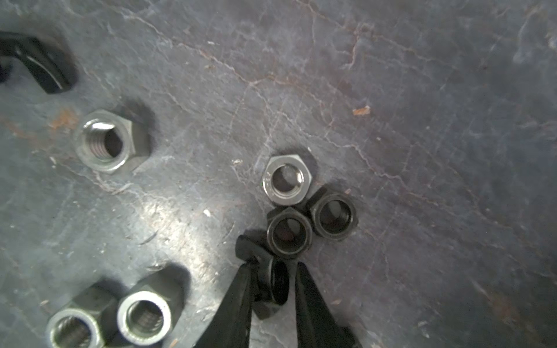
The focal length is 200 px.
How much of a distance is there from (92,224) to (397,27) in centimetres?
17.4

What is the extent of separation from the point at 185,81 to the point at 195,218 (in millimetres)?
62

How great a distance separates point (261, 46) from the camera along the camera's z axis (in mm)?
93

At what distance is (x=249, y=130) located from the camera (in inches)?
3.75

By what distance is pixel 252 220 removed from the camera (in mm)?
98

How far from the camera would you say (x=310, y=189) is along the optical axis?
0.098 meters

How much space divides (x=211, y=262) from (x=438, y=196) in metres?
0.121

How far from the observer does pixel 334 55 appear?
0.095 metres

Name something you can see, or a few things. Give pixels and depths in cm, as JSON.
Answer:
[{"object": "black nut", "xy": [289, 232], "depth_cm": 9.7}, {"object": "large silver nut", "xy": [109, 141], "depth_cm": 9.2}, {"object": "small silver nut", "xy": [286, 180], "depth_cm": 9.7}]

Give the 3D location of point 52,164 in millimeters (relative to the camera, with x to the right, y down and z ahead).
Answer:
(-105, -2, 92)

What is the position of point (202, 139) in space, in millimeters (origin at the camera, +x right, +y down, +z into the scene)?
(-35, -13, 94)

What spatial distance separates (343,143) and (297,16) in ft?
0.201

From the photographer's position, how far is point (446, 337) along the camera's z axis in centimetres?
10.7

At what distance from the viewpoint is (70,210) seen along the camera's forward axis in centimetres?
9.3

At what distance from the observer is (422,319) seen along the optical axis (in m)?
0.106
